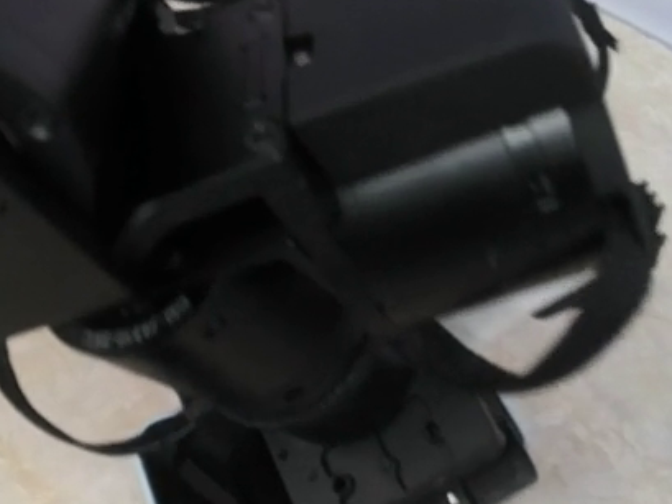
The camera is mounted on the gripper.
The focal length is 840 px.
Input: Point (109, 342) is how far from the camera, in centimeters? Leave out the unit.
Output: 15.8
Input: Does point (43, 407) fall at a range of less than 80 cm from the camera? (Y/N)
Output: Y
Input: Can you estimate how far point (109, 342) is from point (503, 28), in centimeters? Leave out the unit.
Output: 9.3
